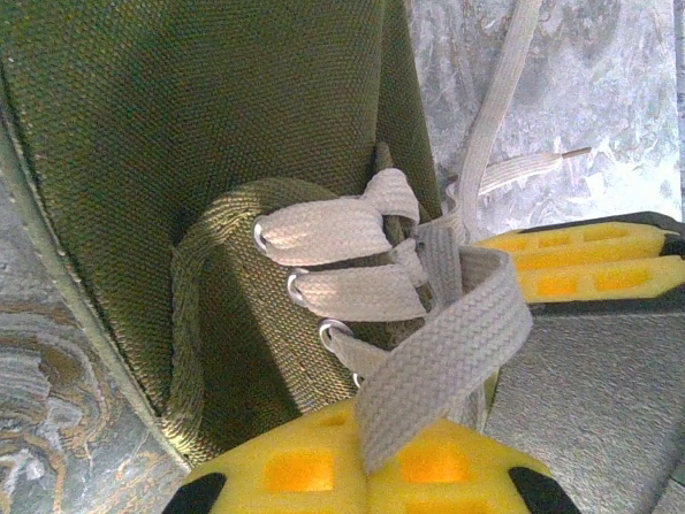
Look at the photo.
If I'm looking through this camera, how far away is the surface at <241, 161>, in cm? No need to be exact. 10 cm.
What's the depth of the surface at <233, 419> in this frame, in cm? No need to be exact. 10 cm.
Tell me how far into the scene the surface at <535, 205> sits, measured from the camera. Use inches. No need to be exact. 10 in.
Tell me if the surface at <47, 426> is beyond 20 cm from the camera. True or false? False.
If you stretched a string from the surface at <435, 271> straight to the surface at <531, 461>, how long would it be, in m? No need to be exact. 0.04 m.
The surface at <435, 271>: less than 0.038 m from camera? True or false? False.
